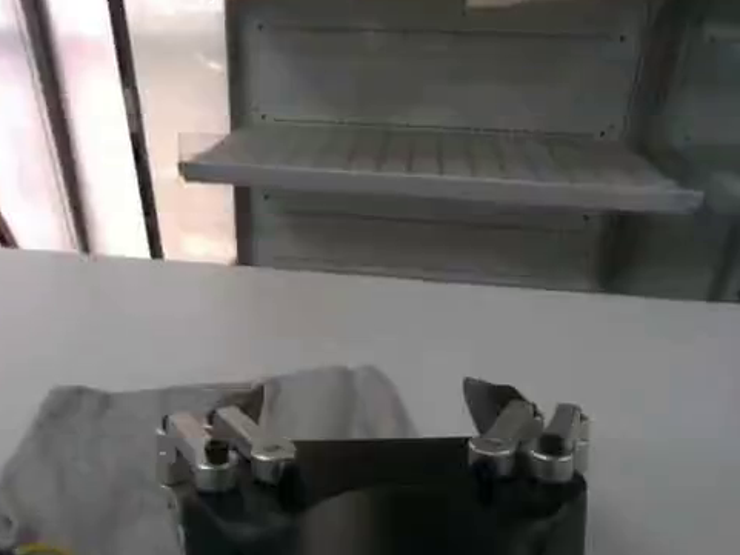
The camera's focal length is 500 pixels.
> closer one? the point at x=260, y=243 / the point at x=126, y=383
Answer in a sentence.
The point at x=126, y=383 is in front.
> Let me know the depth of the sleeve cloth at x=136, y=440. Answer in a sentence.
Its depth is about 22.0 cm.
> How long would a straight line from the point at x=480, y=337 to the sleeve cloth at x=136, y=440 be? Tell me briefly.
19.9 cm or so.
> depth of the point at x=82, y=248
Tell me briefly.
174.3 cm from the camera.
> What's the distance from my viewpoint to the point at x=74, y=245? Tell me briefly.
Maybe 175.0 cm.
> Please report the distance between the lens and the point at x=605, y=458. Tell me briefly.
Looks like 23.0 cm.
